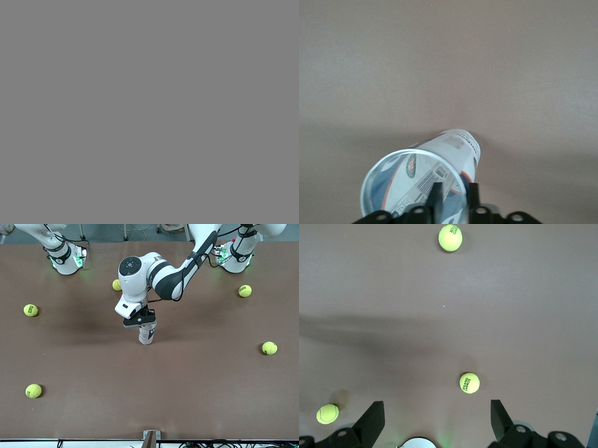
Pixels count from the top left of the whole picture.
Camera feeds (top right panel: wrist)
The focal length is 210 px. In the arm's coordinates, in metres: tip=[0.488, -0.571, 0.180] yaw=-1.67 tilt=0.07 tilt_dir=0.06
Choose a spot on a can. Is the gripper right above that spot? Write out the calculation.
Can: pixel (455, 145)
Where the gripper would land: (458, 186)
Error right in the picture ≈ -0.001 m
Error up in the picture ≈ 0.041 m
Picture right, in the arm's axes = (cos(yaw), sin(yaw)) = (cos(-1.67), sin(-1.67)) = (-0.099, -0.995)
Picture up, in the arm's axes = (-sin(yaw), cos(yaw)) = (0.995, -0.099)
Move = error right · picture right + error up · picture up = -0.001 · (-0.099, -0.995) + 0.041 · (0.995, -0.099) = (0.041, -0.003) m
Goal = tip + move = (0.488, -0.571) + (0.041, -0.003) = (0.529, -0.574) m
Length of the move = √(0.041² + (-0.003)²) = 0.041 m
Lined up (within 0.02 m)? 0.041 ≥ 0.02, so no
